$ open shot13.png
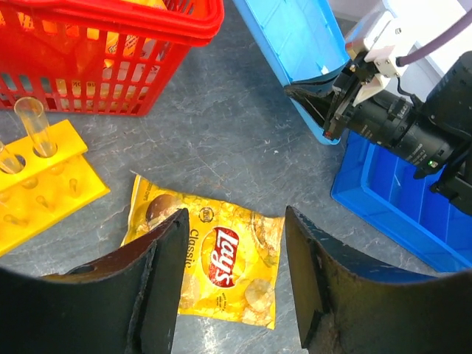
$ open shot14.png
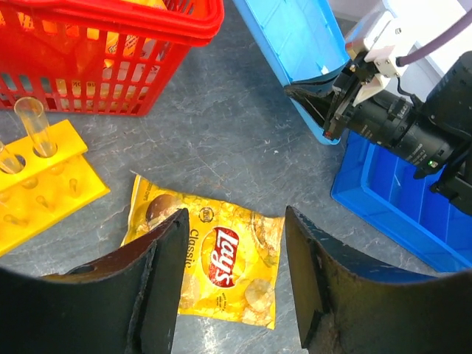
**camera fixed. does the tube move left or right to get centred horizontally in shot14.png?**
right

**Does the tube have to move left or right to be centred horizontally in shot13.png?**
right

